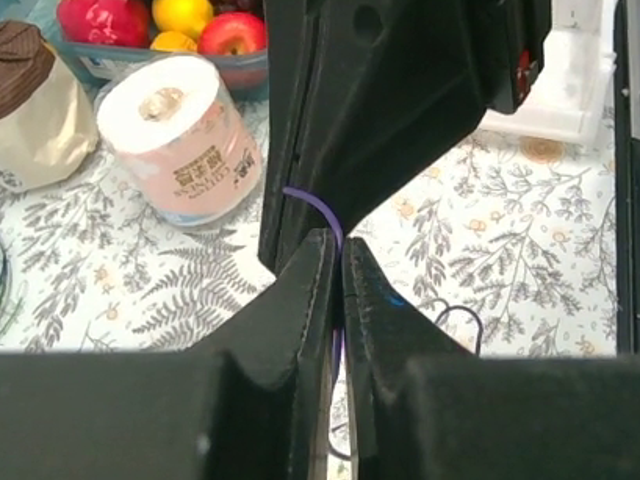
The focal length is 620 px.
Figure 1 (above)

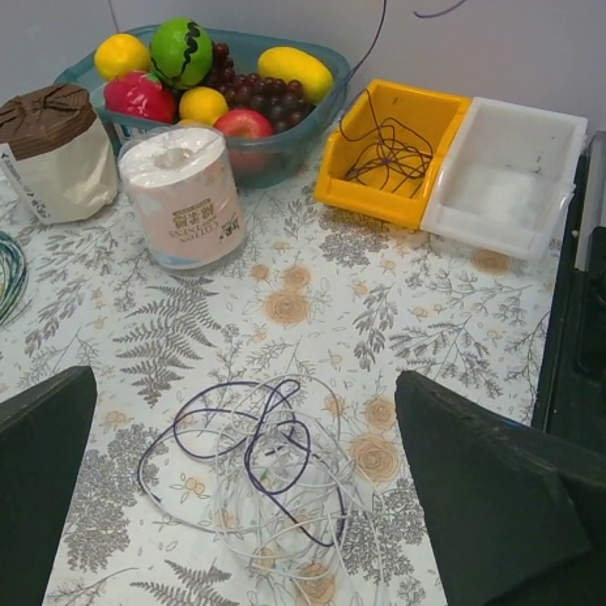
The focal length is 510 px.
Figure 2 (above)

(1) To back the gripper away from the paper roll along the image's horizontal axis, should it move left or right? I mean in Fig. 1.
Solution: right
